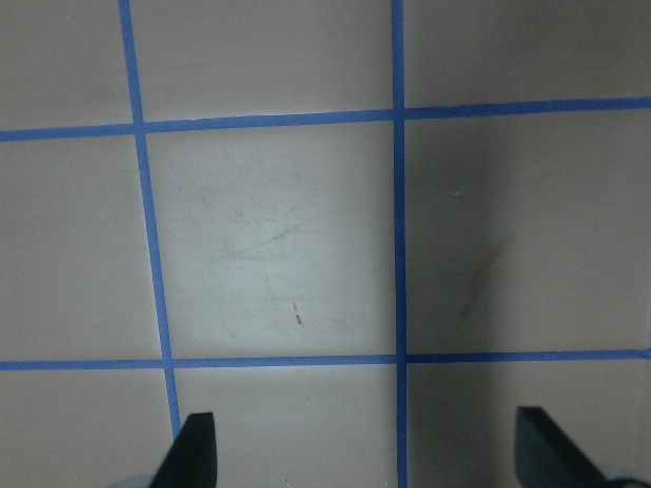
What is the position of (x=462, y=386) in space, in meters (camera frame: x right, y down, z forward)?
(0.137, 0.144, 0.496)

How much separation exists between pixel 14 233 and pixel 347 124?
0.341m

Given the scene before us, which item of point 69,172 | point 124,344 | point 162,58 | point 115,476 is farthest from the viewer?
point 115,476

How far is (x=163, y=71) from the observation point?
0.442m

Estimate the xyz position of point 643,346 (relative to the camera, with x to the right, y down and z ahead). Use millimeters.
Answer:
(310, 100, 478)

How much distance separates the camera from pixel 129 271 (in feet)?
1.602

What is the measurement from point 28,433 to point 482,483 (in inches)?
19.33

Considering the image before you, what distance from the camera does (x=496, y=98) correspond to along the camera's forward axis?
0.433m

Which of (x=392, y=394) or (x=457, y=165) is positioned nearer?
(x=457, y=165)

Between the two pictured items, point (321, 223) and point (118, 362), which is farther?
point (118, 362)

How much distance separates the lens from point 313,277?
47.9 cm

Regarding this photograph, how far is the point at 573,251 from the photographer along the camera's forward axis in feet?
1.513

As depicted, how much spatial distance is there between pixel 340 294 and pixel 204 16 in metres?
0.278

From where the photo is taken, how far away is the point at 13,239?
0.486 m

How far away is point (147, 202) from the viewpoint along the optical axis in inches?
18.57

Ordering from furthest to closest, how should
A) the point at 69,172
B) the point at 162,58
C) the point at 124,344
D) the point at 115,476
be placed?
the point at 115,476 → the point at 124,344 → the point at 69,172 → the point at 162,58

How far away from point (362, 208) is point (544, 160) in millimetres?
169

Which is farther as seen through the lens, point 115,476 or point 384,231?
point 115,476

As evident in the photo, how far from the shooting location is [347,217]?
0.464m

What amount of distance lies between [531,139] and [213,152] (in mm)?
288

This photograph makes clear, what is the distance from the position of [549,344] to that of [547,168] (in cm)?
17.2

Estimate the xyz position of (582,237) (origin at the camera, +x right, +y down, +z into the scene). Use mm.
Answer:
(239, -6, 458)

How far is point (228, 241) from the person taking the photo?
0.476m
